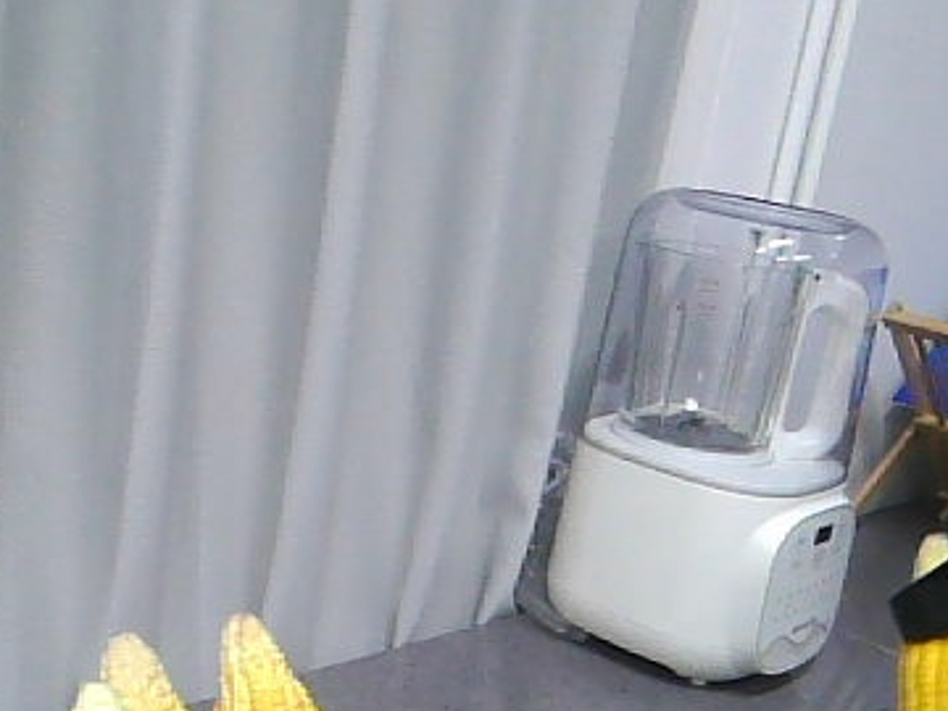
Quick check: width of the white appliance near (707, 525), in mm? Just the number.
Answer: 212
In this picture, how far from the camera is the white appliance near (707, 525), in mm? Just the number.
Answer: 958
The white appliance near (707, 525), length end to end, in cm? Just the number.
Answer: 36.7
